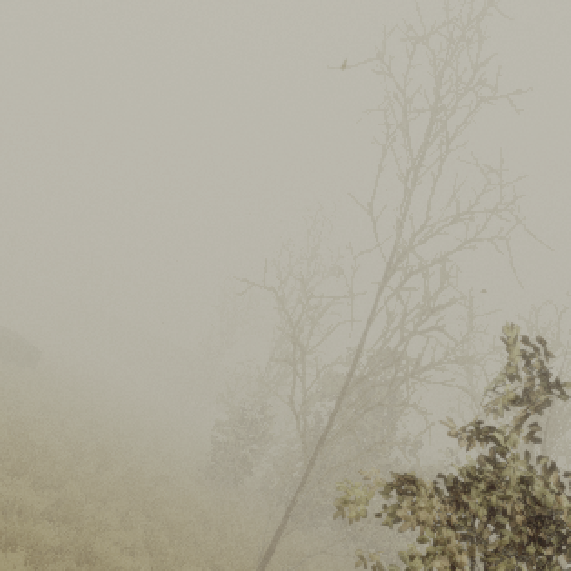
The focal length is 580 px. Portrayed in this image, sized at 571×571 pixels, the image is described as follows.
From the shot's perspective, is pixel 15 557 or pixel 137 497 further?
pixel 137 497

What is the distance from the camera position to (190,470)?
2133 centimetres

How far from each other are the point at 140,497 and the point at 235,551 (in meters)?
2.66

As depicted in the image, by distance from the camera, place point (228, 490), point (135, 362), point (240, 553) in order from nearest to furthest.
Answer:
1. point (240, 553)
2. point (228, 490)
3. point (135, 362)

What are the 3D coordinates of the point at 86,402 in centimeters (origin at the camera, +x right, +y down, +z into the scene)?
(-904, 541, 2572)

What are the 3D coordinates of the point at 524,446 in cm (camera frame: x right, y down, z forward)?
(633, 436, 1558)

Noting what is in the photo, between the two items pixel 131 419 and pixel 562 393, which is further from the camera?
pixel 131 419

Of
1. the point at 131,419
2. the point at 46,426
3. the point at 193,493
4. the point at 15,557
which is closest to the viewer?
the point at 15,557

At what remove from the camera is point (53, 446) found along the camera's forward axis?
14612 mm

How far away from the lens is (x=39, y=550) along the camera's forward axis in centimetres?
825

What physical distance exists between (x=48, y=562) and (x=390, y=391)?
6.96 metres

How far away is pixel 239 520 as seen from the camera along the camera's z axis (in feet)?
51.8

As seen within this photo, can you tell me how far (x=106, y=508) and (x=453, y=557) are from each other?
10.4 metres

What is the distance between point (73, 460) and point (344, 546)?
10090 millimetres

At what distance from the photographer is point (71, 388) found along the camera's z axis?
88.8ft

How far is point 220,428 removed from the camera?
21430mm

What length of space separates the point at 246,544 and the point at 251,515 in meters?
4.26

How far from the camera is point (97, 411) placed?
2427 centimetres

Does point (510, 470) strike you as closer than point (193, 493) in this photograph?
Yes

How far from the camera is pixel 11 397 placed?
19041 millimetres
